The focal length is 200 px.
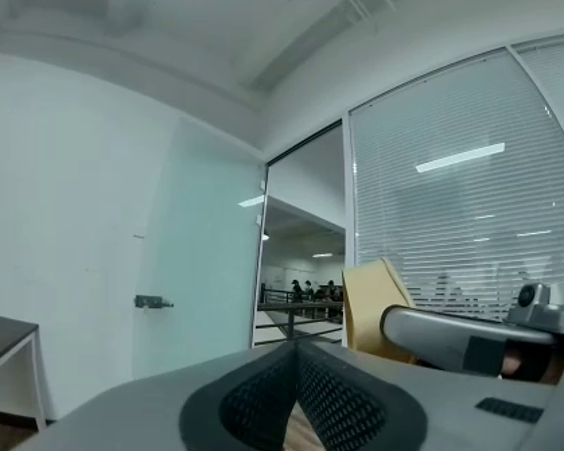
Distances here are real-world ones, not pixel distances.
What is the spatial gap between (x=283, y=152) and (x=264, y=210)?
0.610m

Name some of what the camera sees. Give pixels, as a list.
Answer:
- container [365,300]

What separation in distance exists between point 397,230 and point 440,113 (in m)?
0.750

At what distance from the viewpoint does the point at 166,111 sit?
1.601 meters

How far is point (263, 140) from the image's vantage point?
94.18 inches

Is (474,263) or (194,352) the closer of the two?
(474,263)

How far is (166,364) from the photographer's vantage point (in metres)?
1.166

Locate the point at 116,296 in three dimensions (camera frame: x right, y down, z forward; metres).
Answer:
(-1.156, 0.464, 1.158)

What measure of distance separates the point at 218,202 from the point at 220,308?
2.926 feet

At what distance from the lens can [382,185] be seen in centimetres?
110.8

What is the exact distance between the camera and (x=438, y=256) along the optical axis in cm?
79.6

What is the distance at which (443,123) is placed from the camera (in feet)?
2.945

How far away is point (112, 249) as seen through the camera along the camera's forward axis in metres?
1.205

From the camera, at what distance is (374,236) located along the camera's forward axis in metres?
1.068

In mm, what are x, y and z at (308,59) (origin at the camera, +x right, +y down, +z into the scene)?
(300, -2084, 2197)

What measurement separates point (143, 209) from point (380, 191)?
5.350 feet

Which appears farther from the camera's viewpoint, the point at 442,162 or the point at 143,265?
the point at 143,265

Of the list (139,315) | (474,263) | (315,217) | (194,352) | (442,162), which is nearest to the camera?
(474,263)
